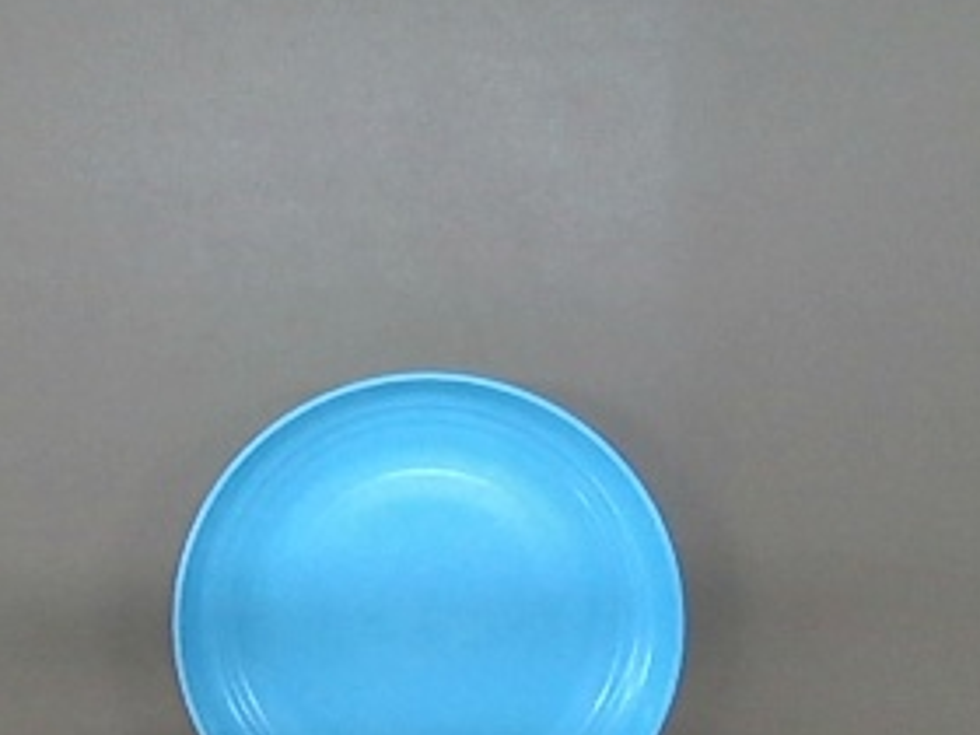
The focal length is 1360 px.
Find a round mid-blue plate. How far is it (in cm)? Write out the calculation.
Position in the image: (432, 589)
Opposite edges: (173, 624), (680, 624)
Size in the image = 680 - 173 = 507 px
Physical size: about 19.5 cm
Distance from the camera = focal length * physical size / size in the image = 1360 * 19.5 / 507 = 52.3 cm
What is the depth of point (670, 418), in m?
0.539
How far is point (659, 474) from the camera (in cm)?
54.1
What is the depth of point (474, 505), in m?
0.536
